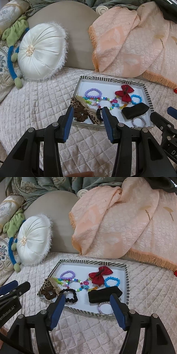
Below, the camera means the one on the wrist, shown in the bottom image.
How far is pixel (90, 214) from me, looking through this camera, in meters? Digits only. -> 0.360
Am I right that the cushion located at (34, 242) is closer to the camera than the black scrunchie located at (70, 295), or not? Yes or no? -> No
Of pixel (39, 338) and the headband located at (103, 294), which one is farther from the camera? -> headband located at (103, 294)
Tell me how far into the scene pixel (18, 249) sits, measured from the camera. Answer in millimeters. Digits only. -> 489
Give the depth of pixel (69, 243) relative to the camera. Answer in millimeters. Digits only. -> 545
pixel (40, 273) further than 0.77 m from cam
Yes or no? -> No
